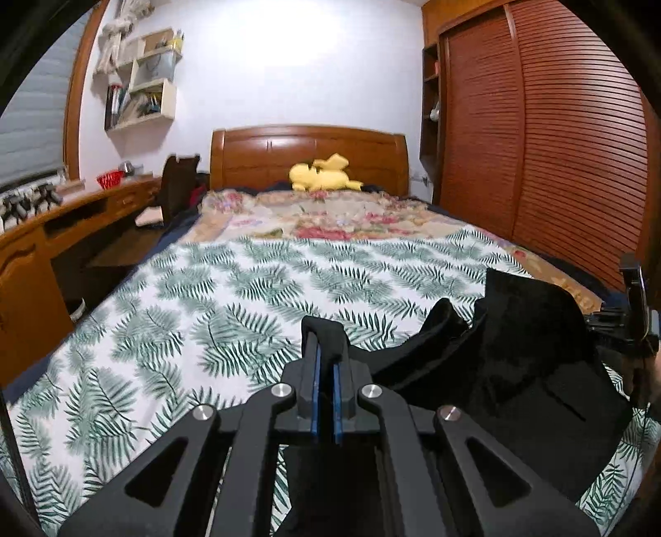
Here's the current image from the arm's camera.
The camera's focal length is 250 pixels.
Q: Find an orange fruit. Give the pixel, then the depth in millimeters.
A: I don't see the orange fruit anywhere in the frame.
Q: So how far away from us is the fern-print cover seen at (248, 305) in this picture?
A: 474 millimetres
